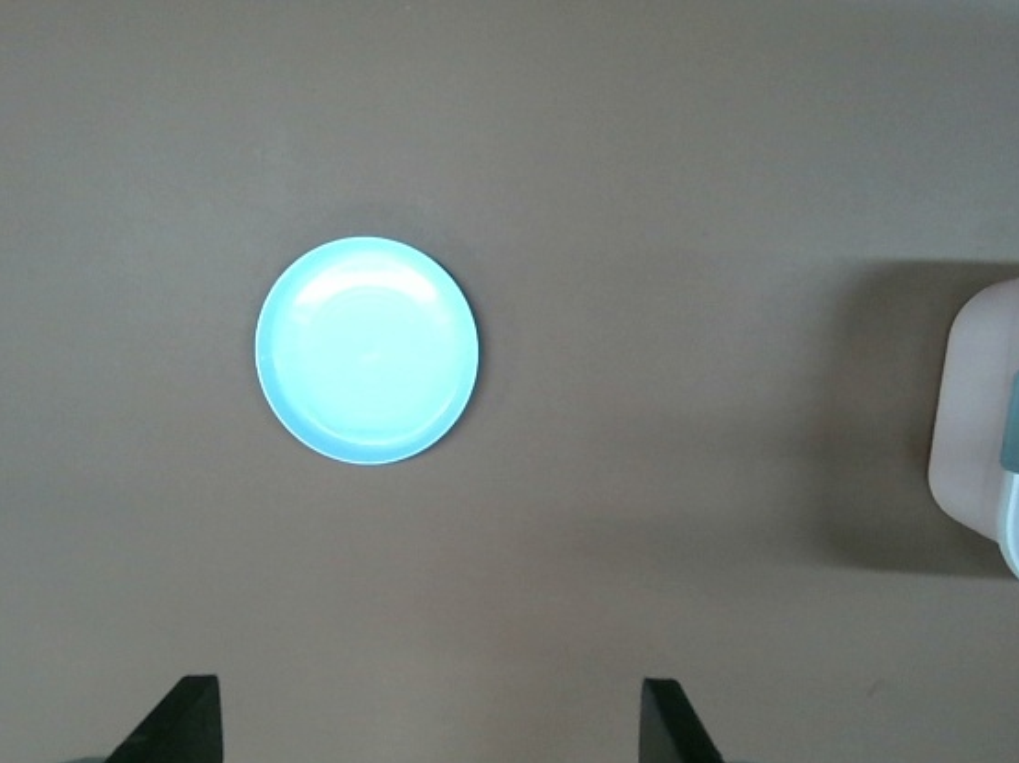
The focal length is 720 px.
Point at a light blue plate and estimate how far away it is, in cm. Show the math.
Location: (365, 326)
Edges: (366, 238), (366, 464)
Size in pixels = 464 - 238 = 226 px
Physical size ≈ 18.5 cm
Depth = focal length × physical size / size in pixels = 720 × 18.5 / 226 = 58.9 cm
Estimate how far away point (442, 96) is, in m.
0.56
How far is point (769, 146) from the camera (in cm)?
55.6
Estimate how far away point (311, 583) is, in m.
0.64
